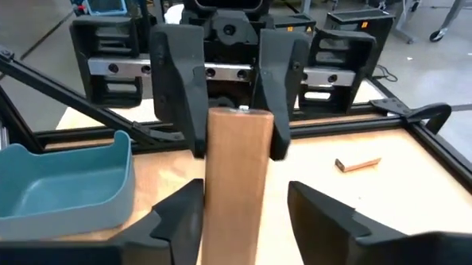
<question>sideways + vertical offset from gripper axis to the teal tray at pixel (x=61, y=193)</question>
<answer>The alignment correction needed for the teal tray at pixel (x=61, y=193) in the gripper's own frame is 26.9 centimeters left and 16.7 centimeters down.</answer>
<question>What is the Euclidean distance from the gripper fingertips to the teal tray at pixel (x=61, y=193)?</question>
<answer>About 41.4 centimeters from the teal tray at pixel (x=61, y=193).</answer>
